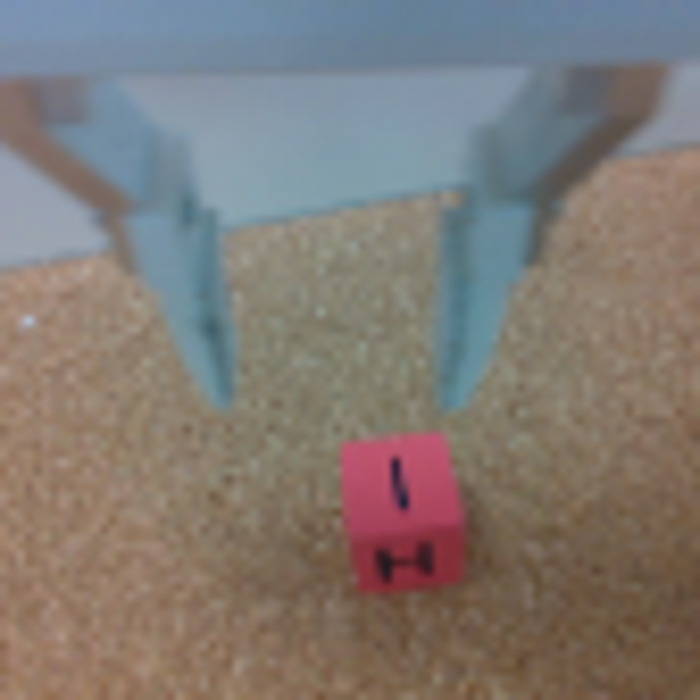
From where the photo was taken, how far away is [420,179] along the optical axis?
16.17 inches

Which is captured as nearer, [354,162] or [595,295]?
[595,295]

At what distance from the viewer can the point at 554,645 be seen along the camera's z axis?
0.881 ft

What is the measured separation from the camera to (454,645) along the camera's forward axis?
0.270 m

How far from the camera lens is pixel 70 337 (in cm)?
36.4

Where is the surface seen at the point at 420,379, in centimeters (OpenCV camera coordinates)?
(2.4, 1.1, 33.9)

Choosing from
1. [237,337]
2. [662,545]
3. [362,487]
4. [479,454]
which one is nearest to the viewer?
[362,487]

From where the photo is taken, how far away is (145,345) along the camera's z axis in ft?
1.179

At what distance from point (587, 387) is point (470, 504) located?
69 mm

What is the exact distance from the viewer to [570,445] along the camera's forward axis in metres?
0.315

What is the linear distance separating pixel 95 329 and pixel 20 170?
3.35 inches

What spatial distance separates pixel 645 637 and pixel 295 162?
0.835 ft

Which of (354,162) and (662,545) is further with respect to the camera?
(354,162)

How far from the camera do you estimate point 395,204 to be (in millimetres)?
406

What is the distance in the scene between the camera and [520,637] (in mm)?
270

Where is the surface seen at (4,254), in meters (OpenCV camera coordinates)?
(-0.157, -0.043, 0.392)

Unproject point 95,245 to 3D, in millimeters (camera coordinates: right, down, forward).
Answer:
(-118, -47, 395)

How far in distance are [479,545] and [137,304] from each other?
17.9 centimetres

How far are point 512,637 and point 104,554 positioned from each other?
0.451 ft

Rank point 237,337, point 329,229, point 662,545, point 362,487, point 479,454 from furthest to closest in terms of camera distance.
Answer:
point 329,229, point 237,337, point 479,454, point 662,545, point 362,487

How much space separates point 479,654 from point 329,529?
0.211 feet

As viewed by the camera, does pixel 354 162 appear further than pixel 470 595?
Yes

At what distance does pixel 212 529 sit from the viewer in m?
0.302
